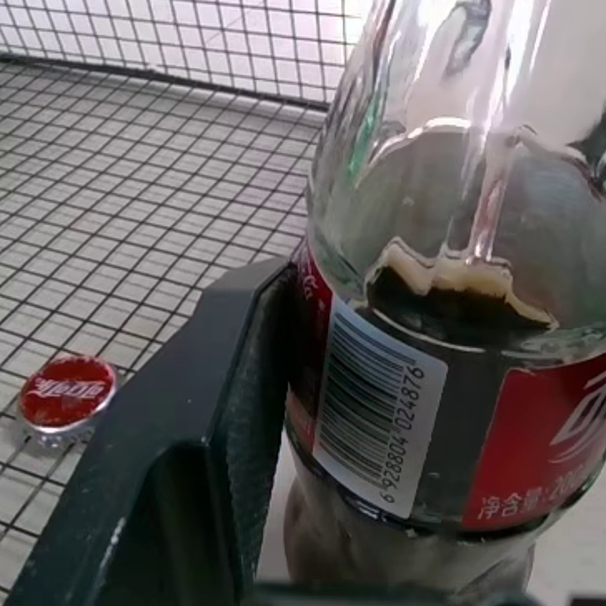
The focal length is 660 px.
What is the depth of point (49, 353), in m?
0.198
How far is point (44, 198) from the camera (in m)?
0.261
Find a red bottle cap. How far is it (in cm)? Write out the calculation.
Location: (65, 392)
Endpoints: (37, 440), (90, 356)
Apparent size = sqrt((90 - 37)^2 + (440 - 356)^2) = 99 px
Real size ≈ 2.6 cm
Depth = focal length * real size / apparent size = 660 * 2.6 / 99 = 17.3 cm
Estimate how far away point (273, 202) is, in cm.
25.6
